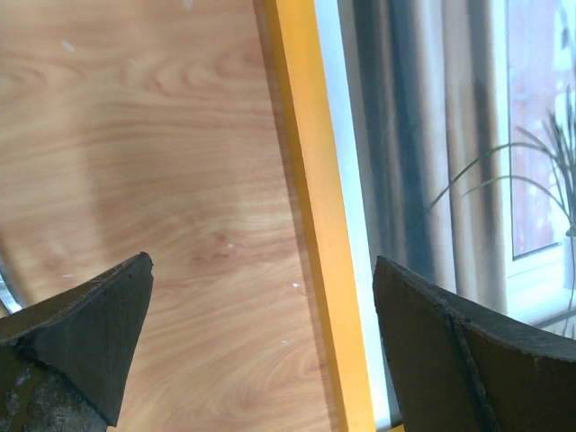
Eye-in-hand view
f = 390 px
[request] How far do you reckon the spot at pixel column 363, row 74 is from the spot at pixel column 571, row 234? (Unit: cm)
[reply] 21.6
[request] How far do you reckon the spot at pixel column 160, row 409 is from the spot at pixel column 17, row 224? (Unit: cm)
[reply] 14.0
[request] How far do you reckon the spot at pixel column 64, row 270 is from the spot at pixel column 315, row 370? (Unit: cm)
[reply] 17.3
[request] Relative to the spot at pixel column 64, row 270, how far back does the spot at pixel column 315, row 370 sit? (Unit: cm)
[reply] 6.5
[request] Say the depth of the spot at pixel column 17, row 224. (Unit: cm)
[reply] 19.3
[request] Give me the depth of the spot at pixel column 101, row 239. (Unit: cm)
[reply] 20.8
